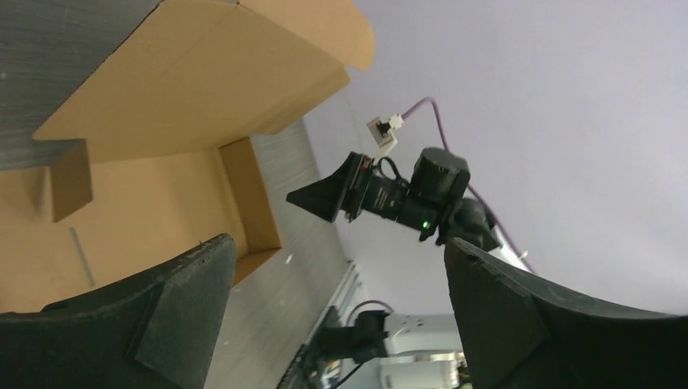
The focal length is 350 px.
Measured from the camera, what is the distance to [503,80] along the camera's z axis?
765 millimetres

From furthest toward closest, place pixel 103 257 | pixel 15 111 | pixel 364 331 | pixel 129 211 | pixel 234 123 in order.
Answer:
pixel 364 331 → pixel 234 123 → pixel 129 211 → pixel 103 257 → pixel 15 111

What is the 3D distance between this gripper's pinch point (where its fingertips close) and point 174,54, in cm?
19.9

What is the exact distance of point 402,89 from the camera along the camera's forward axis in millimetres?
829

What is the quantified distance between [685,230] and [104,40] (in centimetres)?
111.7

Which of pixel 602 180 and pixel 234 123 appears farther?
pixel 602 180

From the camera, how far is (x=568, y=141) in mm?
765

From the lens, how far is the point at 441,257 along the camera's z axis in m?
0.933

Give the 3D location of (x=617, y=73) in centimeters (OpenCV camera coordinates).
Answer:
(55.5, -25.1, 70.2)

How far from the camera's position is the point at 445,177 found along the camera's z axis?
44.3 cm

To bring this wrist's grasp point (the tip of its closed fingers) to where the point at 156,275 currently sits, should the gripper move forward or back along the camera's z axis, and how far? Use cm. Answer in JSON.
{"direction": "back", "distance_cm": 5.6}

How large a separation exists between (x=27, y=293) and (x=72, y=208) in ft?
0.248

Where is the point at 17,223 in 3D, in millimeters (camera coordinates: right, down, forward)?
(-272, 22, 290)

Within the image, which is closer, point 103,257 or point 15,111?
point 15,111

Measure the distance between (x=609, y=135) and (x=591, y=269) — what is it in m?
0.321

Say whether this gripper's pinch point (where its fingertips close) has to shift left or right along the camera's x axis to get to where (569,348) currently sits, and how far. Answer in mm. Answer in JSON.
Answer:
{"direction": "right", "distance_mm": 45}

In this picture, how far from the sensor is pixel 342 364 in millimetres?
760

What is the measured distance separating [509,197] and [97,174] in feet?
2.653

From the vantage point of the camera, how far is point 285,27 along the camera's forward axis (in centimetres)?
30.1

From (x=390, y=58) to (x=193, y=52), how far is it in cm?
63.5

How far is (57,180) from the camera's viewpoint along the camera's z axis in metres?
0.313

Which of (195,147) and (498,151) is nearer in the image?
(195,147)

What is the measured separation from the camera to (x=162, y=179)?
0.438 meters

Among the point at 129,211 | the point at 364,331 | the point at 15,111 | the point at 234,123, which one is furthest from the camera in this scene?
the point at 364,331

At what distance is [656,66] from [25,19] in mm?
986

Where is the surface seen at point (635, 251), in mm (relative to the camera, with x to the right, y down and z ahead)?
(673, 126, 799)

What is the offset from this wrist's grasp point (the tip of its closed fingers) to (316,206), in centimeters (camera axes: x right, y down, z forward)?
(-3.5, -0.5, 33.5)
